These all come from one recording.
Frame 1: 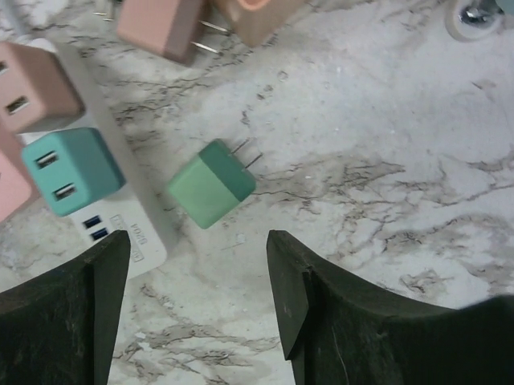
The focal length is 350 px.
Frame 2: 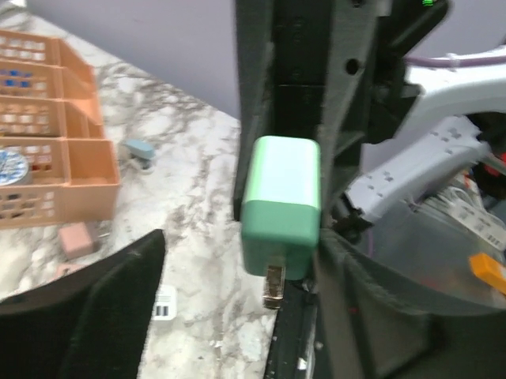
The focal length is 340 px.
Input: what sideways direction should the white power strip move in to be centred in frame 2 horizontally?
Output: right
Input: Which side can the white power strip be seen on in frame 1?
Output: left
